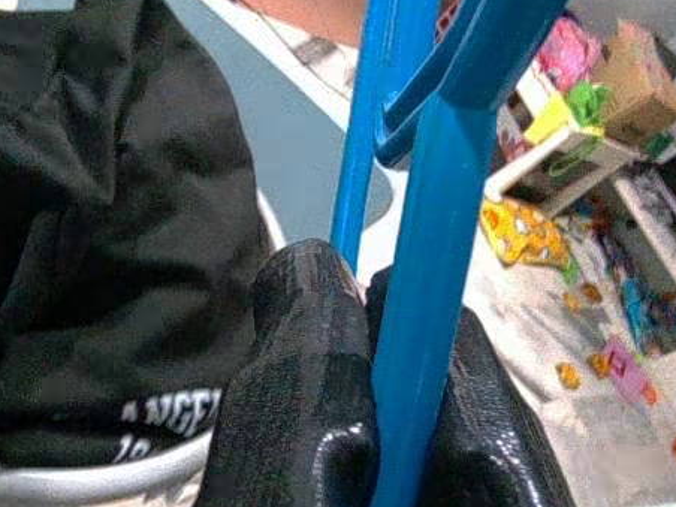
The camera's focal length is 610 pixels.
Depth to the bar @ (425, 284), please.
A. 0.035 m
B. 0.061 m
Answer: B
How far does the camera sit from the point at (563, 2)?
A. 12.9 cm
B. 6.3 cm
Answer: B
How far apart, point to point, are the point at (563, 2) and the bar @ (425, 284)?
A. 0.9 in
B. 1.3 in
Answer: B
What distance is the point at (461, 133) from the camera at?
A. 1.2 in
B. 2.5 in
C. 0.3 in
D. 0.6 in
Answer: B
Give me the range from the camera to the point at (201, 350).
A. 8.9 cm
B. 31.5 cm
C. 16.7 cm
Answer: B
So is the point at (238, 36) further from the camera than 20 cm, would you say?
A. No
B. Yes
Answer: B
